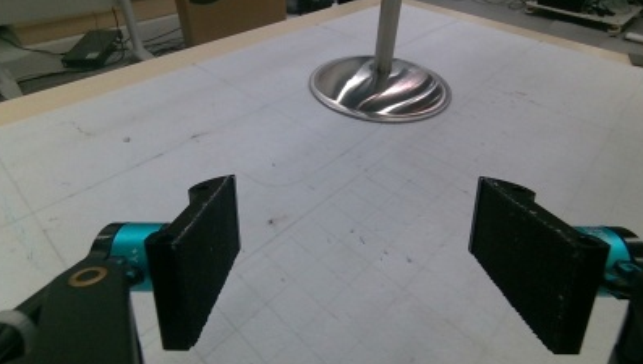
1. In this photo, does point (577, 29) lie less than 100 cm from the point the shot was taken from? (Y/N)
N.
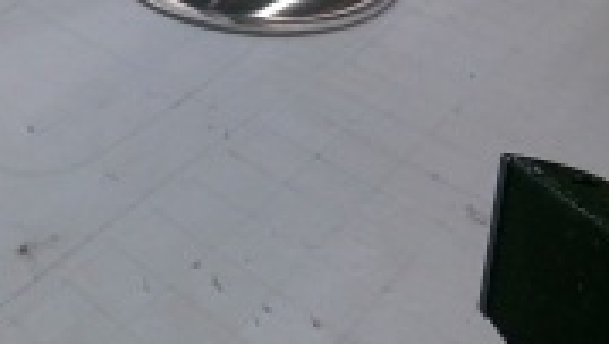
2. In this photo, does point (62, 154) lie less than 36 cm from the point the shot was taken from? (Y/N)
Y.
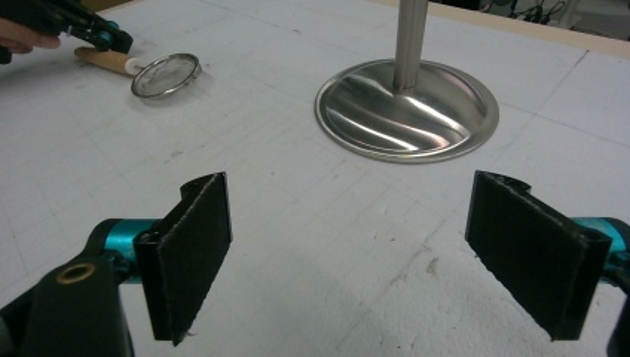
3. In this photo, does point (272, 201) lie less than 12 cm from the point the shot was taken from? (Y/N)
N.
